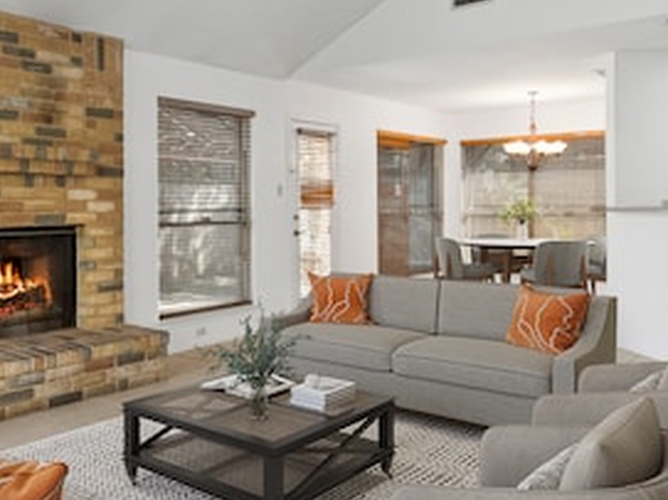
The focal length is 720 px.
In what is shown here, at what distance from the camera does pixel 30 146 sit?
468 cm

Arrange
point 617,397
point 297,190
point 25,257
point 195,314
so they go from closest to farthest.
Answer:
point 617,397
point 25,257
point 195,314
point 297,190

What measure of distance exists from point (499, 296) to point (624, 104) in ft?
8.72

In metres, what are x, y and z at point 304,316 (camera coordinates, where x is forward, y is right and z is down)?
(5.08, -0.23, 0.45)

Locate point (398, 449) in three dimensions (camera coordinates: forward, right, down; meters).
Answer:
(3.89, 0.30, 1.02)

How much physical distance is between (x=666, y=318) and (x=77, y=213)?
4462 millimetres

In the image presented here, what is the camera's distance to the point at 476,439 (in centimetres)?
410

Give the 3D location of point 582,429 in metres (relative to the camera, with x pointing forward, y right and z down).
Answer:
(2.31, 0.72, 0.53)

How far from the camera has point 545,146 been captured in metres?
8.93

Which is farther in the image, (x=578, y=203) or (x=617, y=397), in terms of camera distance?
(x=578, y=203)

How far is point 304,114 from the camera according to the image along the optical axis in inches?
290

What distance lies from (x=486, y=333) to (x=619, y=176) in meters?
2.49

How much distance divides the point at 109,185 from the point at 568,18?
370cm

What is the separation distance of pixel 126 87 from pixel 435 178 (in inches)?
207

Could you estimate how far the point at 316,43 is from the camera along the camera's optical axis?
6.70 metres

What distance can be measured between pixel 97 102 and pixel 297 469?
3.19 metres

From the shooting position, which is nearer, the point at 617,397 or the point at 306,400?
the point at 617,397

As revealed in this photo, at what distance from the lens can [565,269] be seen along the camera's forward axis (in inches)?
264

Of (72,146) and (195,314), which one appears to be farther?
(195,314)

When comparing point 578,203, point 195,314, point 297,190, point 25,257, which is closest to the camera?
point 25,257

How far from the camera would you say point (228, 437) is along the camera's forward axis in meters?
2.91

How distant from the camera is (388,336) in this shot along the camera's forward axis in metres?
4.59

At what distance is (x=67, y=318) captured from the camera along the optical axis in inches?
202
